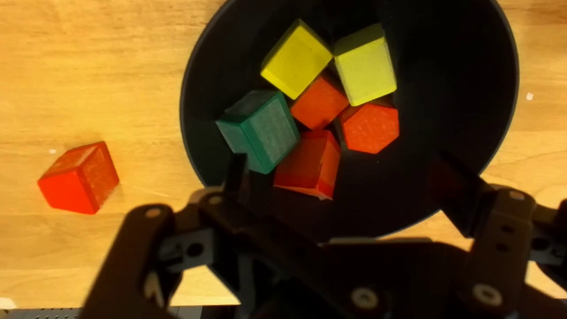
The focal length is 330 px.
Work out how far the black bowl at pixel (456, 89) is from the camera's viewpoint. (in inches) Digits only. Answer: 7.6
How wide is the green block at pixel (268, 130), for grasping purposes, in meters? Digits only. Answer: 0.044
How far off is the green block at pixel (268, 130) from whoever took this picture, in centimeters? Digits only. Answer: 19.8
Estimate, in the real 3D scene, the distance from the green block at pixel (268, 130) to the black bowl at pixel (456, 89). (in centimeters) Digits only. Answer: 11.4
